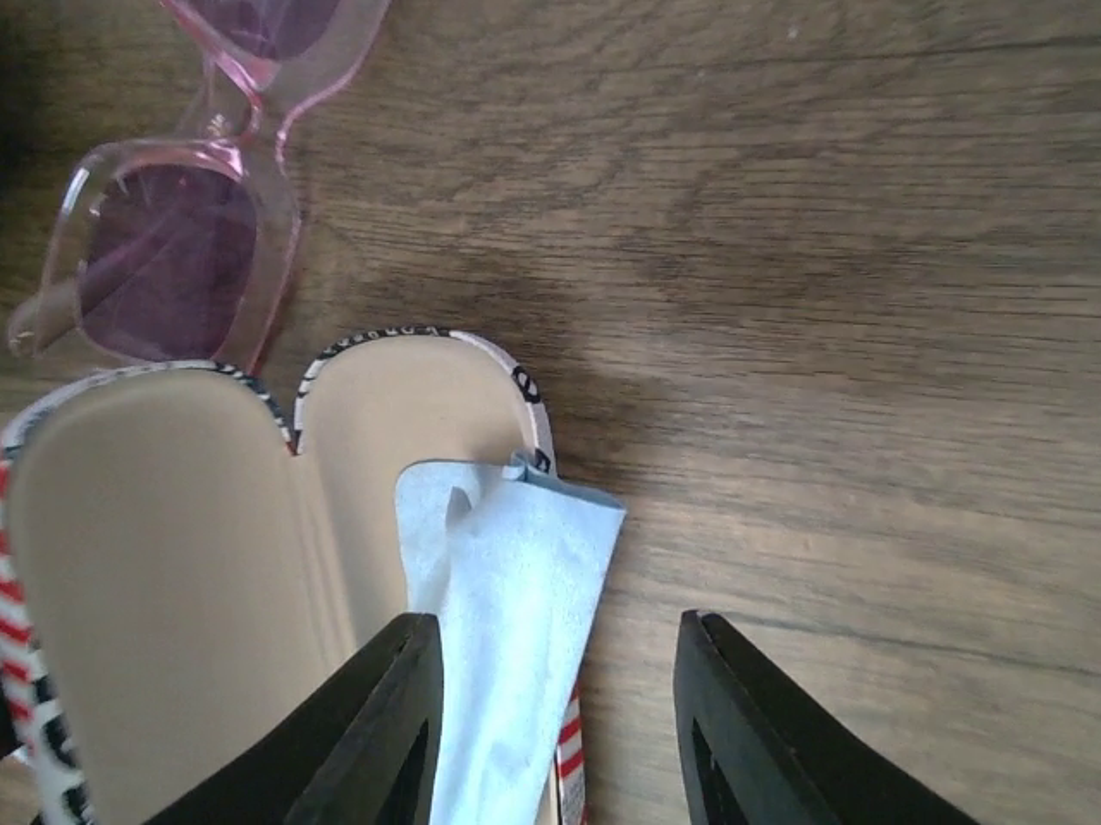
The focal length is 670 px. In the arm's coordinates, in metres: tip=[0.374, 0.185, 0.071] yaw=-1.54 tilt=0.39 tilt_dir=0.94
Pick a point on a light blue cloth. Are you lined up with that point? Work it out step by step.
Light blue cloth: at (506, 545)
Going straight down, the gripper lands at: (616, 557)
Offset right in the picture ≈ -0.022 m
Offset up in the picture ≈ 0.000 m
Picture right, in the arm's axes = (cos(yaw), sin(yaw)) = (cos(-1.54), sin(-1.54)) = (0.031, -1.000)
Picture up, in the arm's axes = (-sin(yaw), cos(yaw)) = (1.000, 0.031)
Move = offset right × picture right + offset up × picture up = -0.022 × (0.031, -1.000) + 0.000 × (1.000, 0.031) = (-0.001, 0.022) m
Goal = tip + move = (0.374, 0.185) + (-0.001, 0.022) = (0.373, 0.207) m
Distance to move = √((-0.001)² + 0.022²) = 0.022 m
Lined up (within 0.02 m)? 0.022 ≥ 0.02, so no
